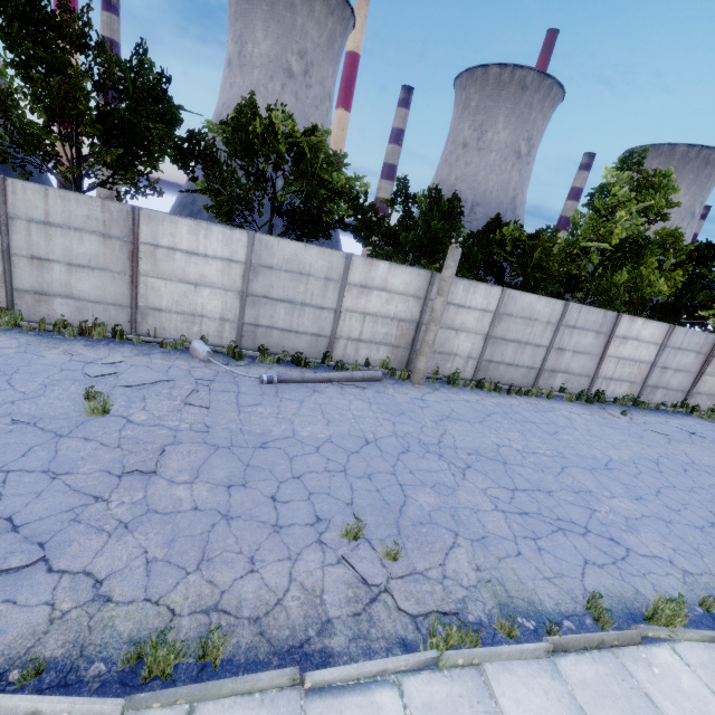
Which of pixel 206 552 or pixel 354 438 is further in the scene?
pixel 354 438

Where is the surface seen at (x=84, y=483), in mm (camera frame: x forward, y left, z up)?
(5254, 4014, -1847)

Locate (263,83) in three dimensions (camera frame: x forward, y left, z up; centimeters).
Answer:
(6334, 1673, 4860)

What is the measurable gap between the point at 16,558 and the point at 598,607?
7363mm

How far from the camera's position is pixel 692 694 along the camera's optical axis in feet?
14.0

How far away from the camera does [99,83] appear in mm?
12852

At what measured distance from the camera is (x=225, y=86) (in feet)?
217

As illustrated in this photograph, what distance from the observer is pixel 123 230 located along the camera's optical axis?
389 inches

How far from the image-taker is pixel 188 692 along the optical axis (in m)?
3.18

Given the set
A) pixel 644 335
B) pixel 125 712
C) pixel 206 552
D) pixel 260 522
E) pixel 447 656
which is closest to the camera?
pixel 125 712

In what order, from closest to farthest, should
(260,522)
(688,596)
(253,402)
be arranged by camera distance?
(260,522) < (688,596) < (253,402)

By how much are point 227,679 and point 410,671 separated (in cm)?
189

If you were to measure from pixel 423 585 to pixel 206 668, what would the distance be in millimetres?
2764

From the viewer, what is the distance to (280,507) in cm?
565

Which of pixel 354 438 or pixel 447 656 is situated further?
pixel 354 438

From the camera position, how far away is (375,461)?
292 inches

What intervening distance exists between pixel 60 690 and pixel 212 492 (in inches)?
105

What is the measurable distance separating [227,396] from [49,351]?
457 cm

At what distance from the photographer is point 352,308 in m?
12.1

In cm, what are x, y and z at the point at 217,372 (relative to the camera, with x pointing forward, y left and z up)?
(977, 383, -41)

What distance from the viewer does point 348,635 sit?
13.3ft

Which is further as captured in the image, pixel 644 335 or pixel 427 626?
pixel 644 335

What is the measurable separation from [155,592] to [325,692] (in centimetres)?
213
